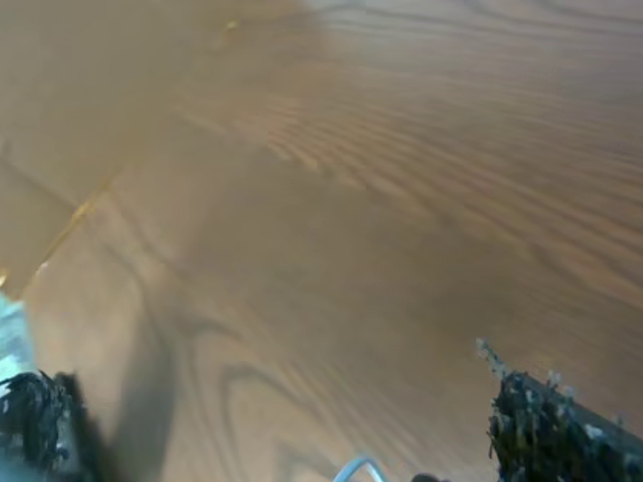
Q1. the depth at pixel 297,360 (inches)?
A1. 16.5in

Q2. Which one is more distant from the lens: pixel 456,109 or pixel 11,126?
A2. pixel 11,126

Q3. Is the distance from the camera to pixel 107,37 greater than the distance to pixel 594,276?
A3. yes

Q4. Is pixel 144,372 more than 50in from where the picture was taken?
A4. no

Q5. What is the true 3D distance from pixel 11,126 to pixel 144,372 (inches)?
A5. 21.1in

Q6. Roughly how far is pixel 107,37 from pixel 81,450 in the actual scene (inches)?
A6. 26.6in

